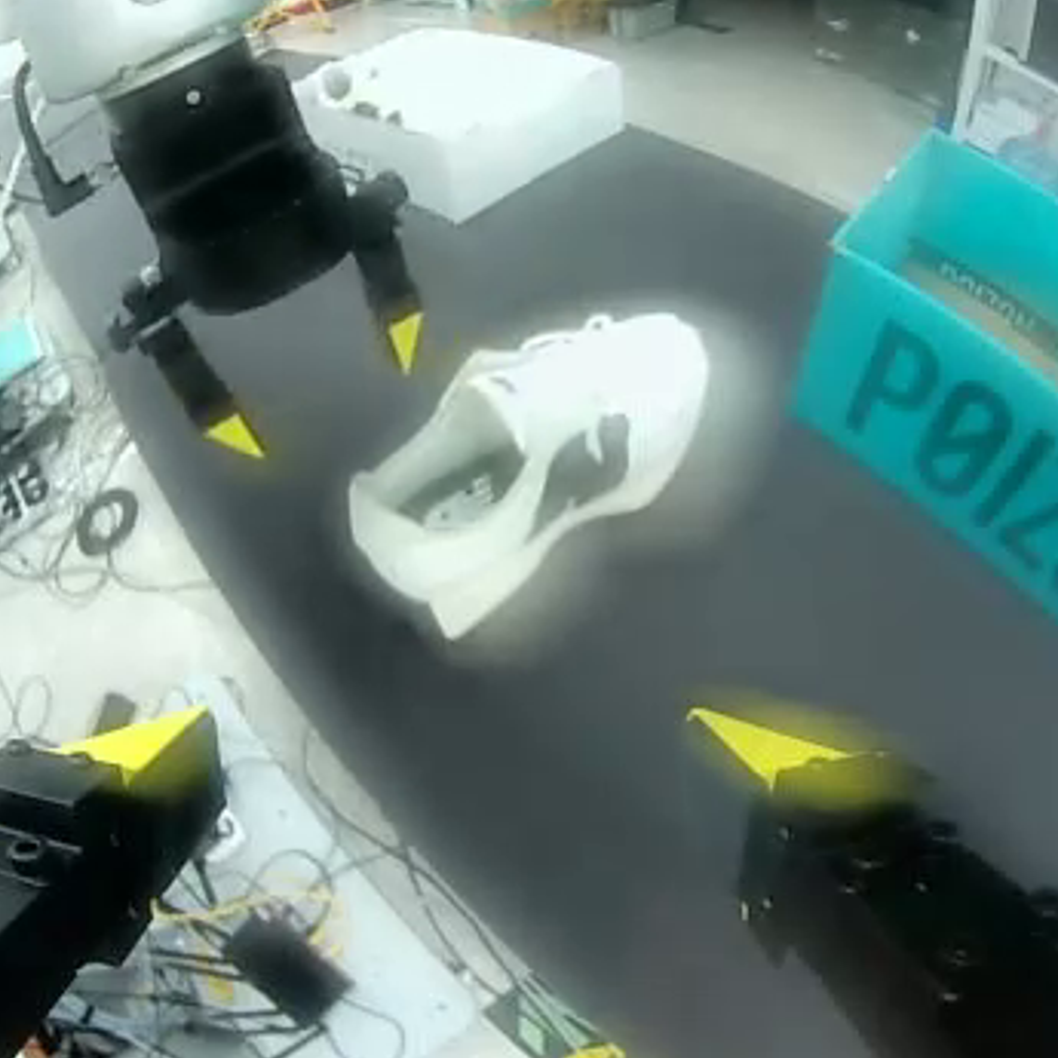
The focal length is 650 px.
A grasp on the shoe at (556,433) requires a jaw opening of about 0.119 m.
